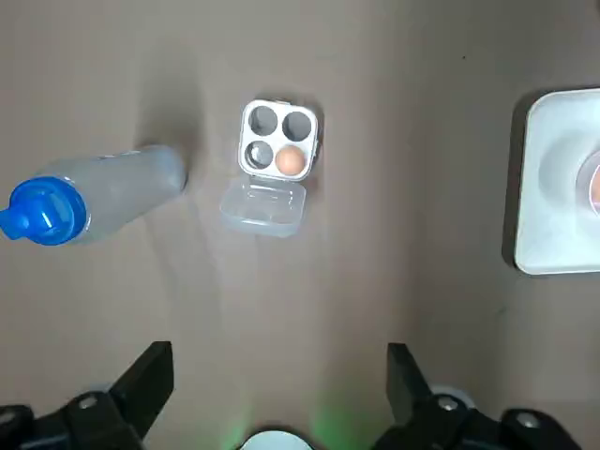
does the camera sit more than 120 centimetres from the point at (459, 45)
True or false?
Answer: false
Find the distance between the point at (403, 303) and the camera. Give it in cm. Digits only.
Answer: 59.6
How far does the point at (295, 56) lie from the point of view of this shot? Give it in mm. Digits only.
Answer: 502
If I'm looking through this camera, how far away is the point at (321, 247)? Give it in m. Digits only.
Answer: 0.578
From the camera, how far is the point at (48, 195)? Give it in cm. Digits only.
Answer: 31.6
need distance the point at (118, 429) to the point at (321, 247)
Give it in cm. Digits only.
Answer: 50.4
